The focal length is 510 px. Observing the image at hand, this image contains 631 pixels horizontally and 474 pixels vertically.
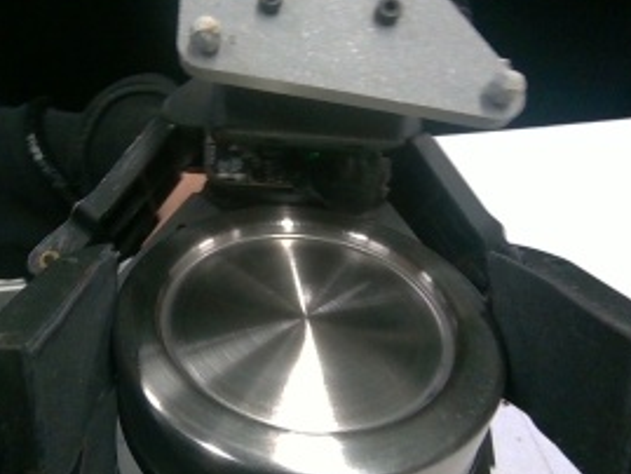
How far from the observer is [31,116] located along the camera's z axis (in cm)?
28.2

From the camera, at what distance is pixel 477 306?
0.091 m

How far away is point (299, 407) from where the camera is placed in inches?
2.80

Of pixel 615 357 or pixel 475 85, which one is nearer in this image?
pixel 615 357

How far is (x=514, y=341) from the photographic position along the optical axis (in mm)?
88

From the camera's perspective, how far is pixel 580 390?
0.252 ft

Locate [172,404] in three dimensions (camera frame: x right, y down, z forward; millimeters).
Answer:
(-20, 23, 68)

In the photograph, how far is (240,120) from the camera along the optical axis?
0.114 metres

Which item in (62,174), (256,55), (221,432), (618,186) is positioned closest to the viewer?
(221,432)

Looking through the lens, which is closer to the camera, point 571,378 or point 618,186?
point 571,378

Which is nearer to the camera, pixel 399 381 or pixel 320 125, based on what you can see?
pixel 399 381

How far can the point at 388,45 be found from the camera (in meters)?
0.091

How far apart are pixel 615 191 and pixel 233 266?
47.9cm

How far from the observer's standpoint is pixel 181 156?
0.146m

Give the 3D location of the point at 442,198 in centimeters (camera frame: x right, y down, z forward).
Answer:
(3.3, -1.0, 14.1)

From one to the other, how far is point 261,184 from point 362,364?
69mm

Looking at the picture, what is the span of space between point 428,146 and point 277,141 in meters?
0.046

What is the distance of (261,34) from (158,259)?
4.3 cm

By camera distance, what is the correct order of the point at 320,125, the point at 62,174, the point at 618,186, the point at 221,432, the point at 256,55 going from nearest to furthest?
the point at 221,432 < the point at 256,55 < the point at 320,125 < the point at 62,174 < the point at 618,186

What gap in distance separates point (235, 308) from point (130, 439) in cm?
2.6

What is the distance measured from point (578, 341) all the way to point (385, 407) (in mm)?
29

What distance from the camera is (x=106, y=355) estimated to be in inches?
3.13

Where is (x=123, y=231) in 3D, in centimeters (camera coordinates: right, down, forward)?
(-5.4, -0.2, 13.8)
